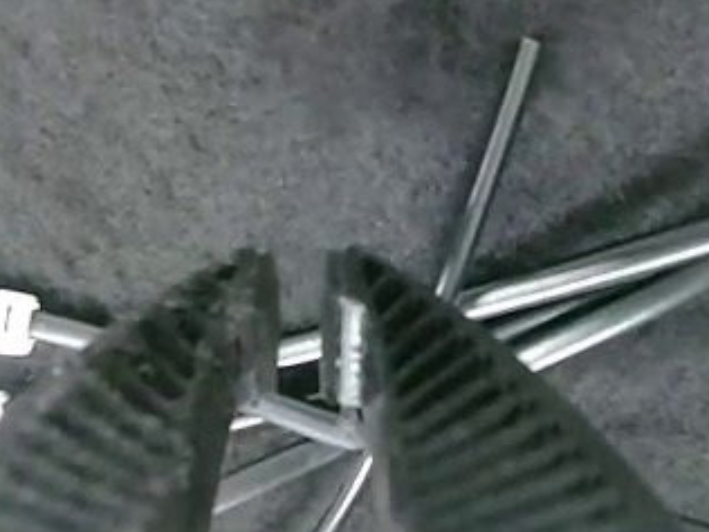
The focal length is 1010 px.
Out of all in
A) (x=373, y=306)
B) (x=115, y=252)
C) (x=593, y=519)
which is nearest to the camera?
(x=593, y=519)

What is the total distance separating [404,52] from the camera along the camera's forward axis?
0.428 feet

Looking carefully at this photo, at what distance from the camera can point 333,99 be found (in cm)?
13.5

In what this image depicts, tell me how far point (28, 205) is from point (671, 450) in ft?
0.34

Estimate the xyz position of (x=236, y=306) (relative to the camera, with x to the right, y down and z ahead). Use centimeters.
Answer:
(-1.4, 0.5, 12.1)

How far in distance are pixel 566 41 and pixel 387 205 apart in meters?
0.03

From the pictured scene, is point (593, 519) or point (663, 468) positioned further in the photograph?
point (663, 468)

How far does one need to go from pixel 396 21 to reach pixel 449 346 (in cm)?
4.4

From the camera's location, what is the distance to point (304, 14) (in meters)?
0.13

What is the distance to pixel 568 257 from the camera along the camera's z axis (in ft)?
0.46

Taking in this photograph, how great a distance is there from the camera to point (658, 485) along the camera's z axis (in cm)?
15.7

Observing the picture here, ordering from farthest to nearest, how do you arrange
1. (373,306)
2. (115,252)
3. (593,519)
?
1. (115,252)
2. (373,306)
3. (593,519)

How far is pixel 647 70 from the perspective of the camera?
12.7cm

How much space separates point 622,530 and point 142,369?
0.168 feet

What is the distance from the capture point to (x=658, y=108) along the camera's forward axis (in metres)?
0.13

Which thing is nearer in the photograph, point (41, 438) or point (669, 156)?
point (41, 438)

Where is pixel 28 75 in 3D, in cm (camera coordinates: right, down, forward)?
(-4.5, -2.6, 14.0)

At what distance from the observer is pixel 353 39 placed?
131mm

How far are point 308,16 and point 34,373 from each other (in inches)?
2.88

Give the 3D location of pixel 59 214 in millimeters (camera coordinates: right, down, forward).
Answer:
(-43, -8, 149)

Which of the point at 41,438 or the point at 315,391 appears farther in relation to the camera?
the point at 315,391

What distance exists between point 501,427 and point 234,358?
3.4 cm

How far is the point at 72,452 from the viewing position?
0.10m
